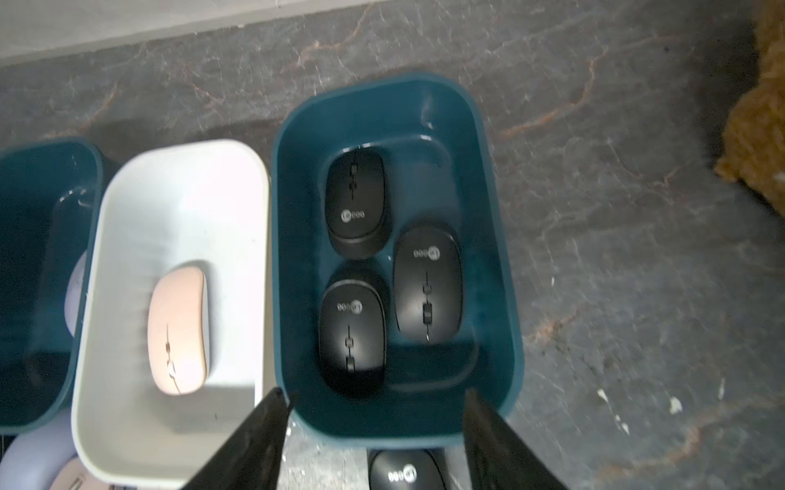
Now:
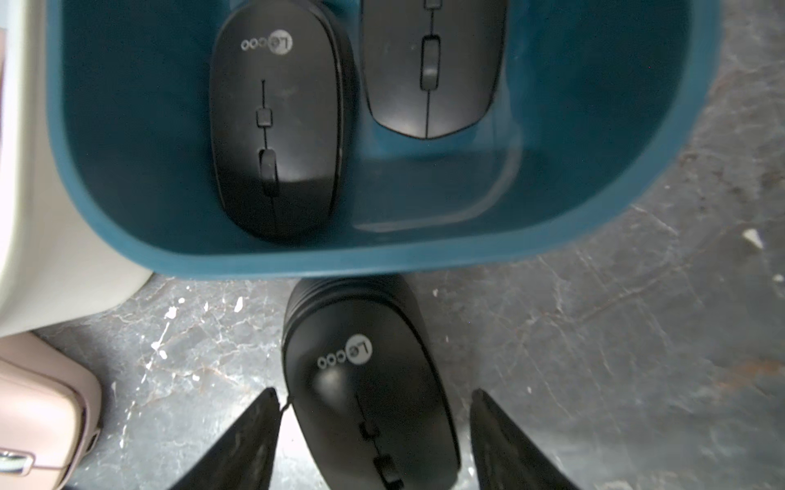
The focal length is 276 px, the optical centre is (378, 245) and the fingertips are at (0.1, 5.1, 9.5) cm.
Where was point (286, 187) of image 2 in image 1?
[359, 374]
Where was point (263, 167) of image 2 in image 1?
[347, 365]
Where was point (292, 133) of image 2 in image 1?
[362, 349]
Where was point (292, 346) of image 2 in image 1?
[375, 466]
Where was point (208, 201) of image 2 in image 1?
[319, 381]
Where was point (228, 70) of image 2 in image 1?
[330, 318]
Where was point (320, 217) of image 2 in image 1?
[376, 387]
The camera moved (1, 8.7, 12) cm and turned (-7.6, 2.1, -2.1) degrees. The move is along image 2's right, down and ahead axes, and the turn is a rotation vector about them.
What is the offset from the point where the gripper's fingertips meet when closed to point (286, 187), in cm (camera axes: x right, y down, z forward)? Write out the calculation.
In image 1: (359, 374)
Lens distortion: small, but non-square pixels can throw off triangulation
Estimated depth ≈ 11.0 cm
Right of the camera = (x - centre x) · depth / focal length = (286 - 378) · 11.0 / 276 = -3.7 cm
Down from the camera = (y - centre y) · depth / focal length = (187 - 245) · 11.0 / 276 = -2.3 cm
From the fingertips = (right, down, depth) - fingertips = (-3.7, -2.3, 11.0) - (0.1, 5.1, 9.5) = (-3.8, -7.4, 1.5) cm
Between the fingers? no
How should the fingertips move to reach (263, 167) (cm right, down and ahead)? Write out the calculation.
In image 1: (347, 365)
Lens distortion: small, but non-square pixels can throw off triangulation
Estimated depth ≈ 10.9 cm
Right of the camera ≈ -4.5 cm
Down from the camera ≈ -2.9 cm
From the fingertips = (right, down, depth) - fingertips = (-4.5, -2.9, 10.9) - (0.1, 5.1, 9.5) = (-4.6, -8.0, 1.4) cm
Between the fingers? no
